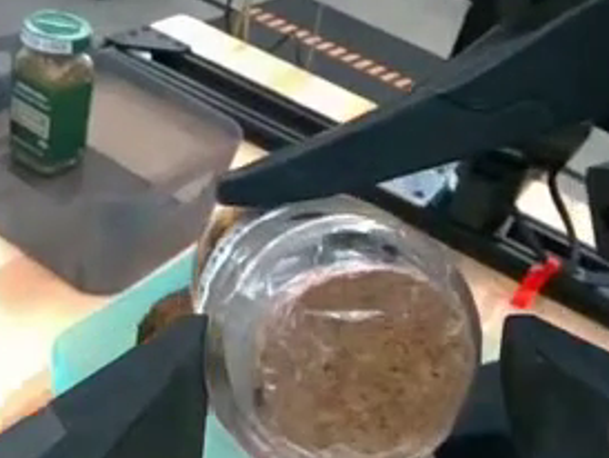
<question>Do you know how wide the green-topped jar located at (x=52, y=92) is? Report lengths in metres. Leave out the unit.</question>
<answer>0.054</answer>
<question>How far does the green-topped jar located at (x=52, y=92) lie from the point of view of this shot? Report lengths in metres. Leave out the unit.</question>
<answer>0.486</answer>
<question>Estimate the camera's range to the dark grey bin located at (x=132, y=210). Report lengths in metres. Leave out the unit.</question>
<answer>0.414</answer>
